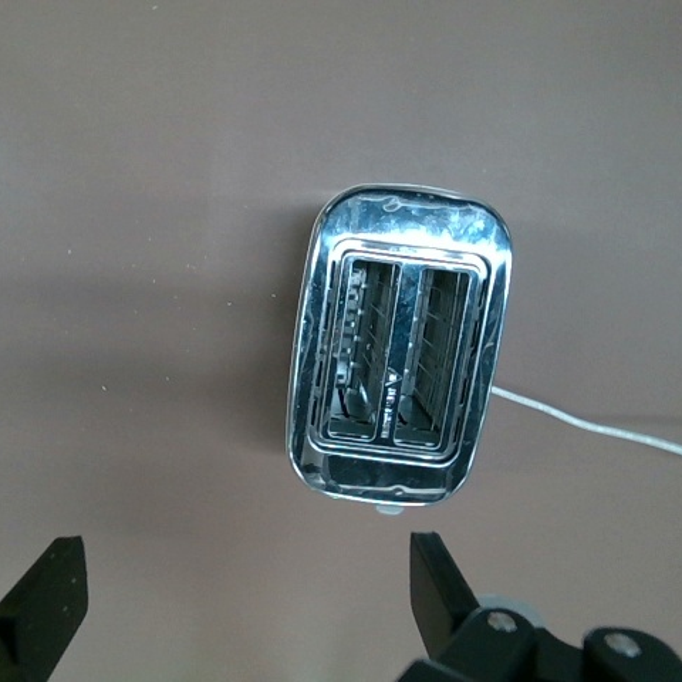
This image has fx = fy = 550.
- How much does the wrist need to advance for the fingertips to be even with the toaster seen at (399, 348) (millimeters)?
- approx. 258 mm
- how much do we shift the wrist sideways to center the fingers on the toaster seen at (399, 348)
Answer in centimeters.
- 10.1 cm to the right
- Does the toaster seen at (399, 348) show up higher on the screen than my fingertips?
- yes
